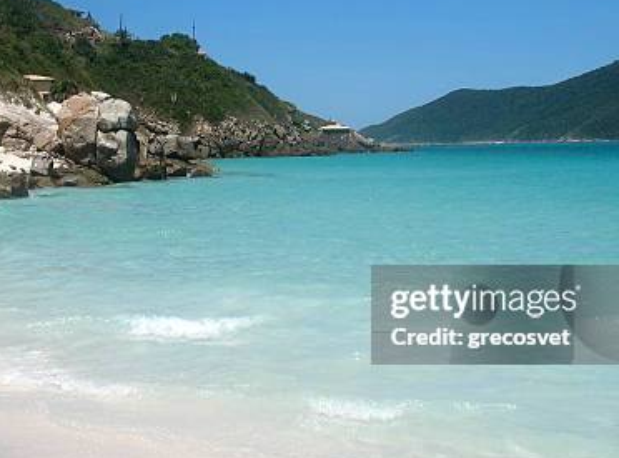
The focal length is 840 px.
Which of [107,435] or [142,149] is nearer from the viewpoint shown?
[107,435]

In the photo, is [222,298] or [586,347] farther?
[222,298]

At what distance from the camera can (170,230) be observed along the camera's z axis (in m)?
19.2

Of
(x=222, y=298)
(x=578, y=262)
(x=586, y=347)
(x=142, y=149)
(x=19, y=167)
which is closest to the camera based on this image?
(x=586, y=347)

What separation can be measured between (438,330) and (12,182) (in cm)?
2359

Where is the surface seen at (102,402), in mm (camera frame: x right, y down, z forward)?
(-1522, 1269, 6187)

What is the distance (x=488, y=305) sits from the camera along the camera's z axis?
10.9 metres

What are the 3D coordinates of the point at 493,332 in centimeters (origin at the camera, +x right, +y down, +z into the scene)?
(196, 110, 911)

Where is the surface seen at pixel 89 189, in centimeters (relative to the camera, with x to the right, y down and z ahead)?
(-925, -167, 3493)

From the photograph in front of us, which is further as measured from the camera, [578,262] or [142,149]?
[142,149]

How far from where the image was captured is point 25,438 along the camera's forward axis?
17.1 ft

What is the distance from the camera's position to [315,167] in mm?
66091

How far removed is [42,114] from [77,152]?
496 cm

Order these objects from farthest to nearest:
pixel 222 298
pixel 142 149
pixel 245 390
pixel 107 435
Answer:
pixel 142 149 > pixel 222 298 > pixel 245 390 > pixel 107 435

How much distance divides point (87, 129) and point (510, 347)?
3251cm

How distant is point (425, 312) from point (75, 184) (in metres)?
27.9

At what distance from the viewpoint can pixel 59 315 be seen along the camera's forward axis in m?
9.47

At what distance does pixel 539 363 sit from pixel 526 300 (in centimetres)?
396

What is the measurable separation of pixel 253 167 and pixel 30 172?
29.6 meters

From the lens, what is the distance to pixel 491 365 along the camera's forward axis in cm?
753

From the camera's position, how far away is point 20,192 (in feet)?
97.5

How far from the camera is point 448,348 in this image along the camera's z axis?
820 centimetres

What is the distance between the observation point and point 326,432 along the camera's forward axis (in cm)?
560
